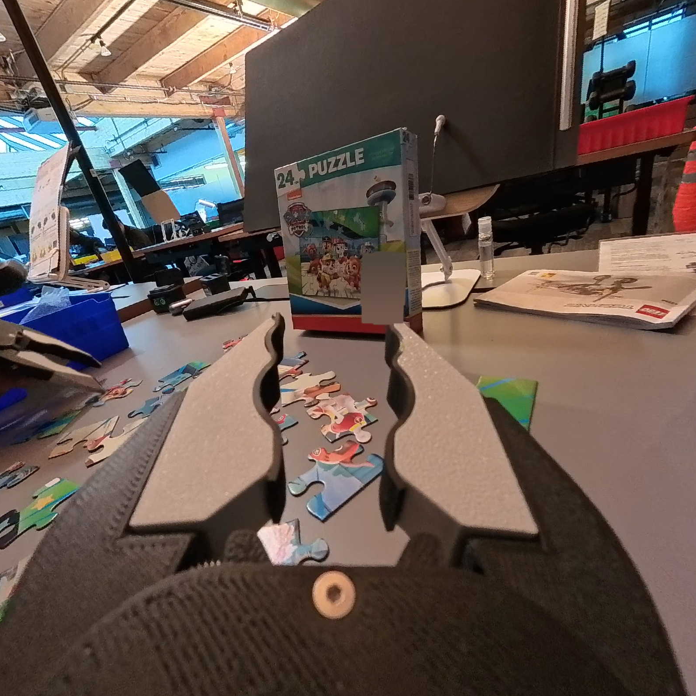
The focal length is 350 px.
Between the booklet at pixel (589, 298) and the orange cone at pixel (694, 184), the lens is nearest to the booklet.
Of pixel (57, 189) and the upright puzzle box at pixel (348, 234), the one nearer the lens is the upright puzzle box at pixel (348, 234).
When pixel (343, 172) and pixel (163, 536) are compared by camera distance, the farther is pixel (343, 172).
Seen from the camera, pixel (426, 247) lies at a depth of 376.8 centimeters.
